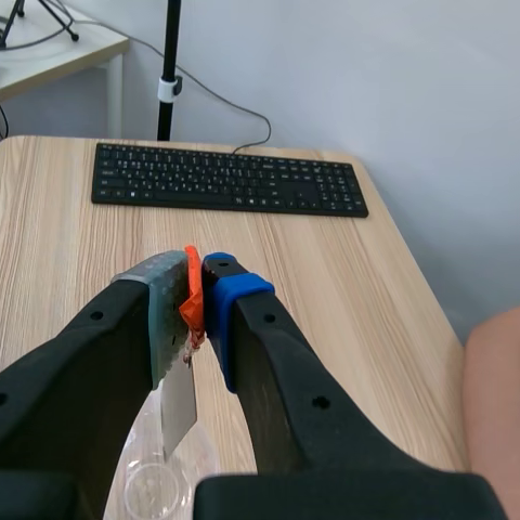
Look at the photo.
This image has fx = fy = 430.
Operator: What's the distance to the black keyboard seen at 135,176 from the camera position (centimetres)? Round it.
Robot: about 60 centimetres
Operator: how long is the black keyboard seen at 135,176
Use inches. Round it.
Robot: about 16 inches
